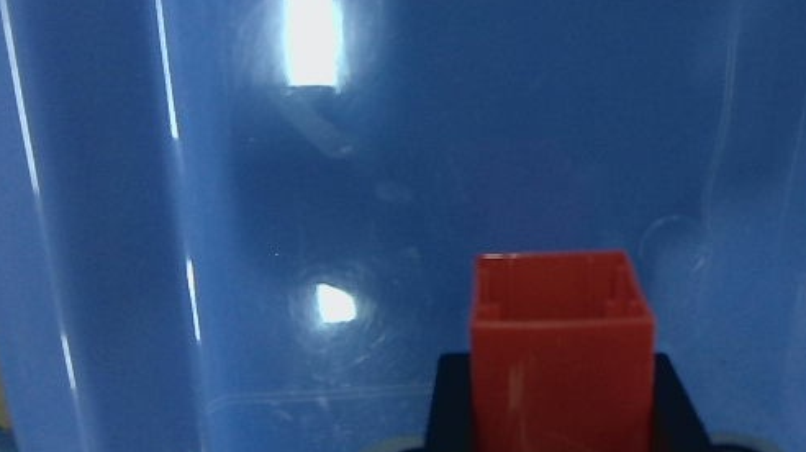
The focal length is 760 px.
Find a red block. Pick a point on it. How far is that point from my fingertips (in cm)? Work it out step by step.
Where the fingertips would meet: at (553, 399), depth ~ 16.0 cm
Red block: at (561, 320), depth ~ 14.2 cm
Forward = object depth - fingertip depth = 14.2 - 16.0 = -1.8 cm
Right of the fingertips ~ 0.0 cm
Down from the fingertips ~ -2.1 cm
Distance = sqrt(forward**2 + right**2 + down**2) = sqrt((-1.8)**2 + 0.0**2 + (-2.1)**2) = 2.8 cm
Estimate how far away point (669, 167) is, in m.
0.175
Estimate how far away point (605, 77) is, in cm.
16.6
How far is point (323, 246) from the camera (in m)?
0.169
